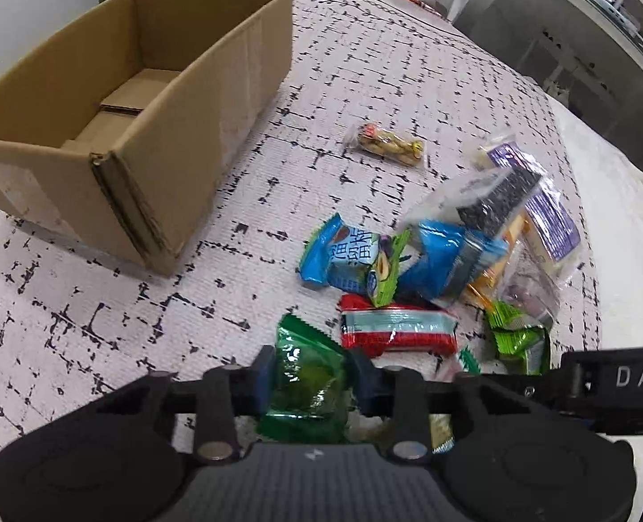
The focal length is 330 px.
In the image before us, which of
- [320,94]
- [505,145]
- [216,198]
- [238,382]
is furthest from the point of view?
[320,94]

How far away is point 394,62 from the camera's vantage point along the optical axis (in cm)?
33.1

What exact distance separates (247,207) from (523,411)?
18.0 centimetres

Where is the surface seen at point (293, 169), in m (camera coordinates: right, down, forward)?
(-0.019, -0.063, 0.220)

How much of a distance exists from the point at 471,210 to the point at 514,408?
10.1 cm

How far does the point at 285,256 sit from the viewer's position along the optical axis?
186 mm

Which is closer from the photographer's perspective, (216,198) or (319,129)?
(216,198)

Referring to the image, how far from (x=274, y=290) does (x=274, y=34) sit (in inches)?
6.36

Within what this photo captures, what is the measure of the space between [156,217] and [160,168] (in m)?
0.020

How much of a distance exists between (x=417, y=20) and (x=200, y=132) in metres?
0.483

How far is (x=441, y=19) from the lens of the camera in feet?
1.383

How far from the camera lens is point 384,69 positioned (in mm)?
316

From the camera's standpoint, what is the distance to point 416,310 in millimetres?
163

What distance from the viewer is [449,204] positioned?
0.525ft

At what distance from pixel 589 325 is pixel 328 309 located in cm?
23.1

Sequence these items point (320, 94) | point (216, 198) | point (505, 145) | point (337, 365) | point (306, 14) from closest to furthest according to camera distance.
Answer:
point (337, 365) → point (216, 198) → point (505, 145) → point (320, 94) → point (306, 14)

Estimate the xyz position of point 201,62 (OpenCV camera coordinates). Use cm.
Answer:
(-4.9, -8.3, 11.4)

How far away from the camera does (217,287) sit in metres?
0.172

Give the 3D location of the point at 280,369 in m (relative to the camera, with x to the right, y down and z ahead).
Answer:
(-0.016, 0.042, 0.122)

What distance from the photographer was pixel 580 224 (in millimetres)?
270

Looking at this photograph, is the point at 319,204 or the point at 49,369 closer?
the point at 49,369

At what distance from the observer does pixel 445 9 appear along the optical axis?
0.660 meters

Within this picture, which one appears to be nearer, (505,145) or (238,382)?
(238,382)
